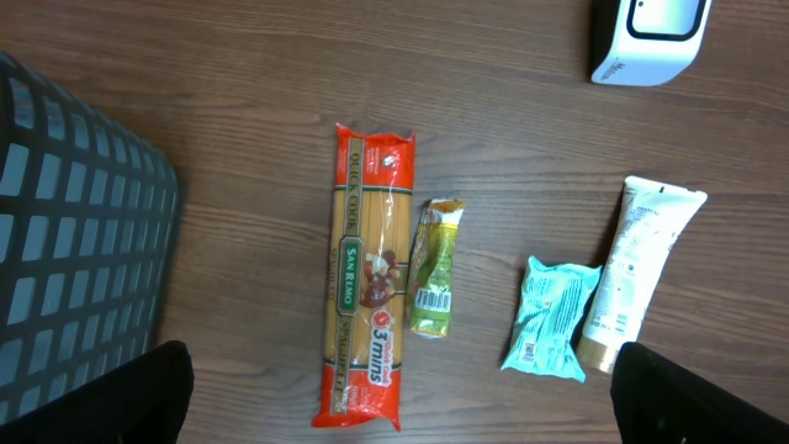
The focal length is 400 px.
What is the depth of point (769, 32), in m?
0.464
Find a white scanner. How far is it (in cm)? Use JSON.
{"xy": [647, 36], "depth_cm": 39.3}
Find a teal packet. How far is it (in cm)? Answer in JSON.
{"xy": [551, 316], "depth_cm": 42.1}
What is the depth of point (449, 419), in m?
0.436
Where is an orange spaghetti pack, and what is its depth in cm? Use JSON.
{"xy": [369, 290], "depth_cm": 40.2}
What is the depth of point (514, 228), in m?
0.447
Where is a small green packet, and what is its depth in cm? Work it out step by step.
Pixel: (434, 268)
Opposite edges: (424, 335), (441, 198)
Apparent size = √((441 - 424)² + (335 - 198)²) = 138 px
Real size ≈ 13.8 cm
Distance from the camera = focal length · real size / apparent size = 400 · 13.8 / 138 = 40.0 cm
